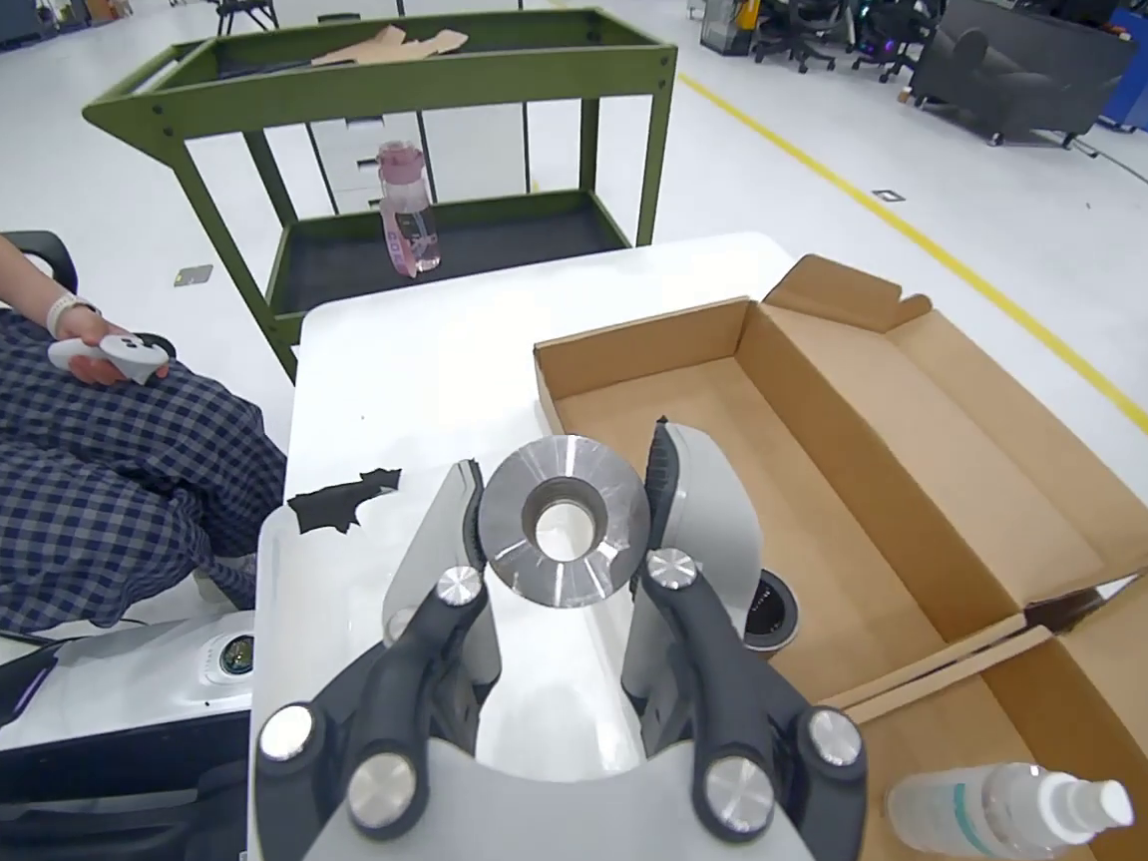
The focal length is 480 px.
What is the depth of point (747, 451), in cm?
40.7
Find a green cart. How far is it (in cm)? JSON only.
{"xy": [413, 86], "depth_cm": 55.8}
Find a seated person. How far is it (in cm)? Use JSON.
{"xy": [79, 456], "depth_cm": 54.6}
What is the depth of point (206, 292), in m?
1.616
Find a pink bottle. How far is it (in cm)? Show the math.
Position in the image: (409, 211)
Endpoints: (380, 213), (431, 204)
Span in the image = √((431 − 380)² + (213 − 204)²) = 52 px
Physical span ≈ 8.9 cm
Distance from the camera = focal length × physical span ÷ span in the image = 480 × 8.9 ÷ 52 = 82.2 cm
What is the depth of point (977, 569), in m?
0.276
